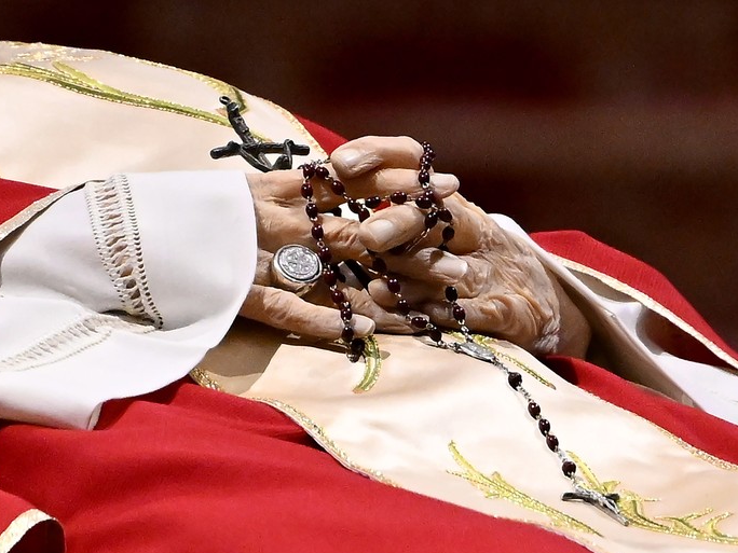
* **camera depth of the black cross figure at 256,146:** 84.7 cm
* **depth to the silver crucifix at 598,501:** 69.7 cm
